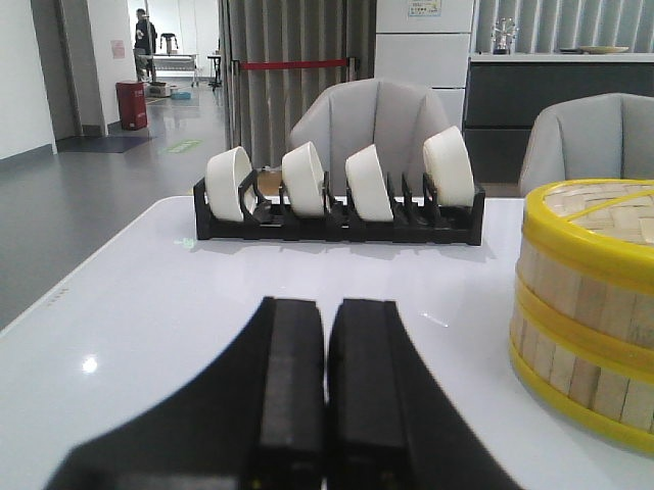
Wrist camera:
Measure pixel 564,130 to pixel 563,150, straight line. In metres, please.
approximately 0.044 metres

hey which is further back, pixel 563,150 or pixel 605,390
pixel 563,150

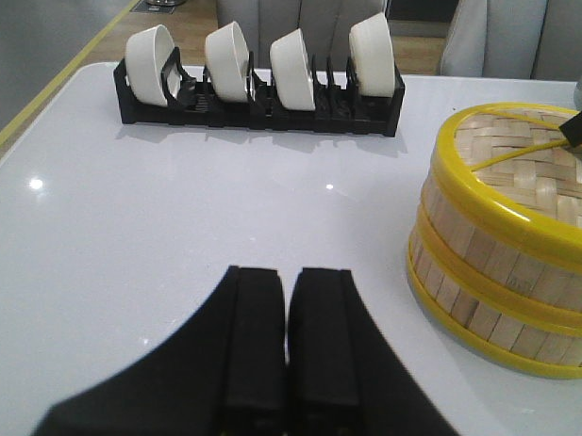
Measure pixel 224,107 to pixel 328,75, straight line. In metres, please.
approximately 0.192 metres

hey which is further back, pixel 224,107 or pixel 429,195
pixel 224,107

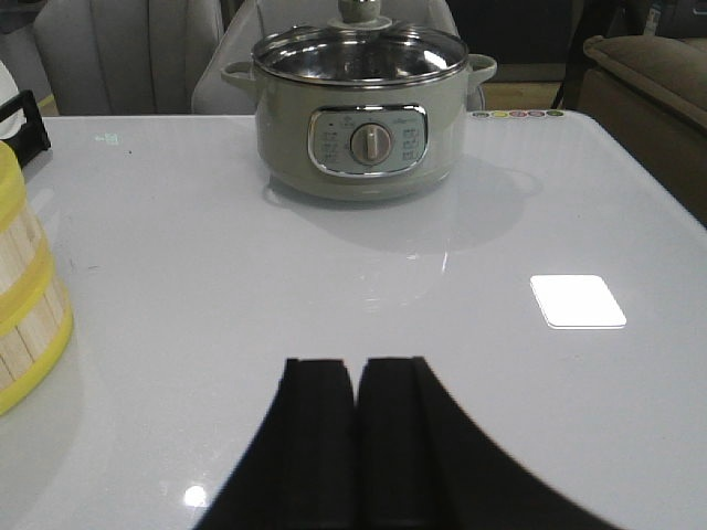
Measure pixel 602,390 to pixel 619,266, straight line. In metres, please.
approximately 0.168 metres

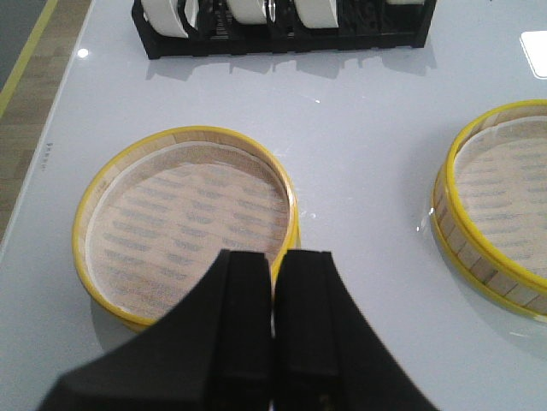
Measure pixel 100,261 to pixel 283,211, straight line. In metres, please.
approximately 0.194 metres

